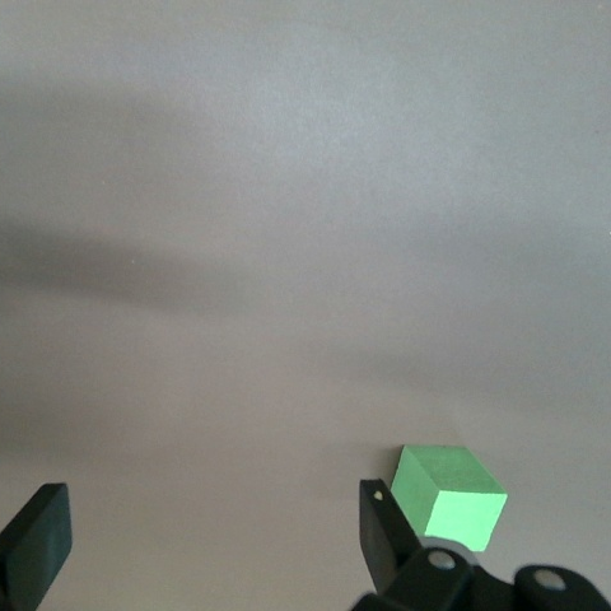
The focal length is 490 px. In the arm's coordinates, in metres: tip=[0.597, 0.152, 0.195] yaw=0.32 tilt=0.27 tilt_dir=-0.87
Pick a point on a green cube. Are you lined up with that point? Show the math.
Green cube: at (447, 495)
Spot straight below the gripper: (200, 292)
Offset right in the image ≈ 0.178 m
Offset up in the image ≈ -0.154 m
Image right, in the arm's axes = (cos(yaw), sin(yaw)) = (cos(0.32), sin(0.32)) = (0.949, 0.315)
Image up, in the arm's axes = (-sin(yaw), cos(yaw)) = (-0.315, 0.949)
Move = offset right · image right + offset up · image up = 0.178 · (0.949, 0.315) + (-0.154) · (-0.315, 0.949) = (0.217, -0.090) m
Target = tip + move = (0.597, 0.152) + (0.217, -0.090) = (0.814, 0.062) m
Distance to move = √(0.217² + (-0.090)²) = 0.235 m
Lined up (within 0.02 m)? 0.235 ≥ 0.02, so no
